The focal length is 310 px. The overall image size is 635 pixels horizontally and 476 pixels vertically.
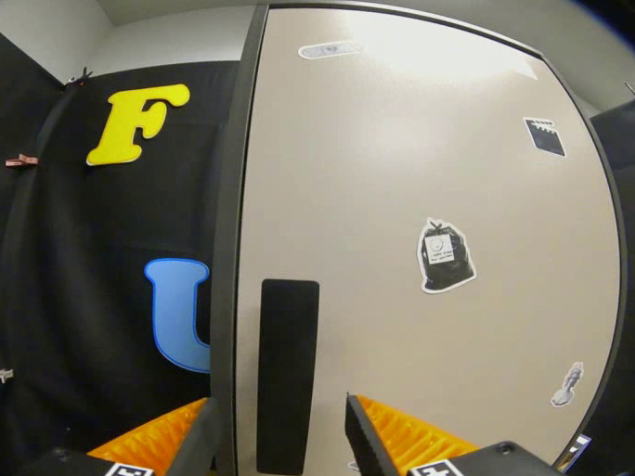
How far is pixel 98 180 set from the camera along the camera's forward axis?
0.59 meters

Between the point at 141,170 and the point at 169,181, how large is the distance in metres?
0.09

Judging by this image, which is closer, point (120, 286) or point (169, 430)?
point (169, 430)

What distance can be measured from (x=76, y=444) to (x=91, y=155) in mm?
957

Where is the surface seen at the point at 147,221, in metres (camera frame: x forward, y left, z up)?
(0.591, 0.381, 0.051)

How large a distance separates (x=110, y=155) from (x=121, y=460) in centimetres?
79.0

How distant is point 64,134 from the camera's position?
590mm

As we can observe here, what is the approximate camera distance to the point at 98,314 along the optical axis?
54.0cm

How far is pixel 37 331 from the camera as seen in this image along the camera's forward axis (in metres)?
0.48

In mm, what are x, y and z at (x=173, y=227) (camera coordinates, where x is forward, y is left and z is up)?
(596, 314, 31)

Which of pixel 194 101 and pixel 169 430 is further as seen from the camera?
pixel 194 101

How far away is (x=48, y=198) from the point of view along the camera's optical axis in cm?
55.5

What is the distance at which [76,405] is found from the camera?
0.47 m

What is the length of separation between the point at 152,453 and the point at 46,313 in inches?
30.89

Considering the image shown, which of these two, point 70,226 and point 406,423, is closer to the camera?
point 406,423

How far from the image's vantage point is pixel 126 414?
50.2 centimetres

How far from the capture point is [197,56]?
710mm
